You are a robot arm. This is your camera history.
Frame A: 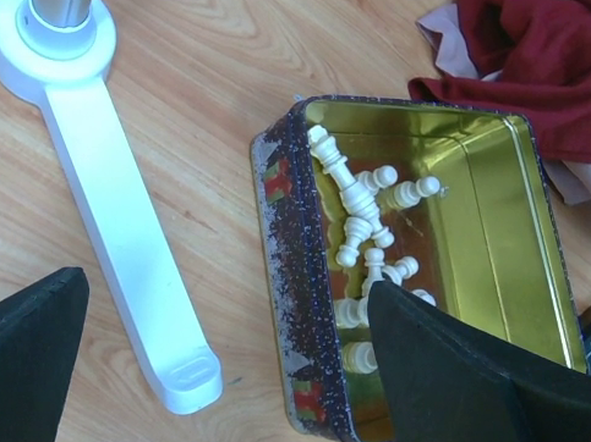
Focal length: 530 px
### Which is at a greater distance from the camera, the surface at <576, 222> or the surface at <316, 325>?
The surface at <576, 222>

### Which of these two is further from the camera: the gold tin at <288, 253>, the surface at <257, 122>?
The surface at <257, 122>

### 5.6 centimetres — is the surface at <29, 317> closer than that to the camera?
Nope

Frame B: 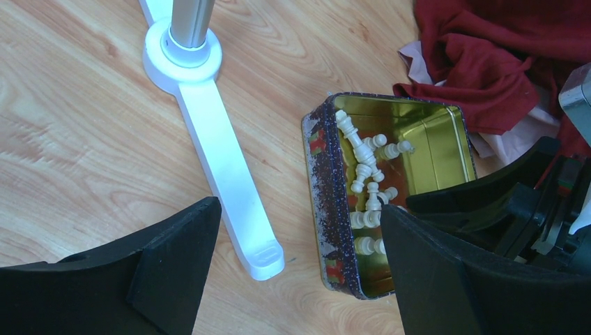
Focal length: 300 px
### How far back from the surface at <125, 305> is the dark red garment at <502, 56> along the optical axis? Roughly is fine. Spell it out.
Twenty-five centimetres

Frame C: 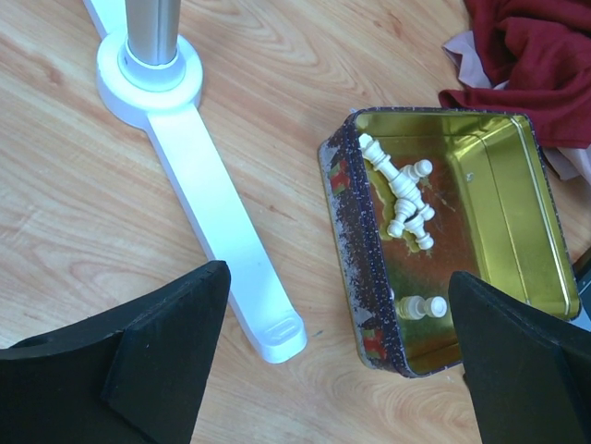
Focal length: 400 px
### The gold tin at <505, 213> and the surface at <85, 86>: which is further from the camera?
The gold tin at <505, 213>

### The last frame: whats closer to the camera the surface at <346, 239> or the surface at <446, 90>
The surface at <346, 239>

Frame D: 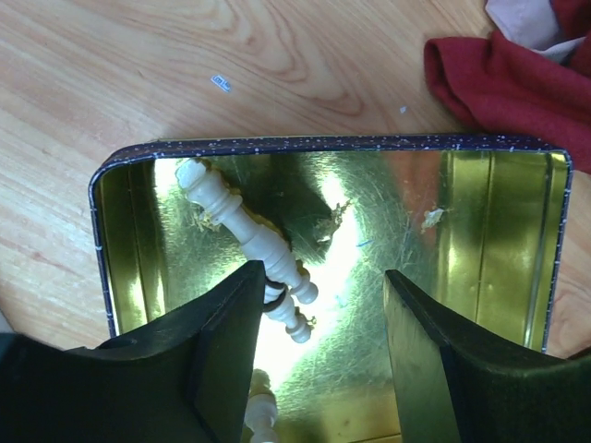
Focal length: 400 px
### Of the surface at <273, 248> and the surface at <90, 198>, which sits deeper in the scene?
The surface at <273, 248>

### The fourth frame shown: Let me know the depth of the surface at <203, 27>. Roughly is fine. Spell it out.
Sixteen centimetres

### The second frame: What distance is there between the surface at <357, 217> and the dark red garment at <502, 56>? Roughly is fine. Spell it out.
Twenty-four centimetres

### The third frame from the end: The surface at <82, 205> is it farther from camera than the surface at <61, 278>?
Yep

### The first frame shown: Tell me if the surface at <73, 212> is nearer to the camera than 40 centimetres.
Yep

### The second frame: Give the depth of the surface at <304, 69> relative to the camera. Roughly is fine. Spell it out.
Thirty-one centimetres

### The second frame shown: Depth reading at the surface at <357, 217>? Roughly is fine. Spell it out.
Twenty-eight centimetres

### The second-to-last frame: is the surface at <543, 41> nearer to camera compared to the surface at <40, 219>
Nope

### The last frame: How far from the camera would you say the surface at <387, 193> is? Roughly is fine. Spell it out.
Nineteen centimetres

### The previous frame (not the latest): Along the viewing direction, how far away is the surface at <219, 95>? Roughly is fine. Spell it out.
Twenty-eight centimetres

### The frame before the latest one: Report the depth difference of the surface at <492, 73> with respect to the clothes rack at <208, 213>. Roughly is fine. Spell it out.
Twelve centimetres

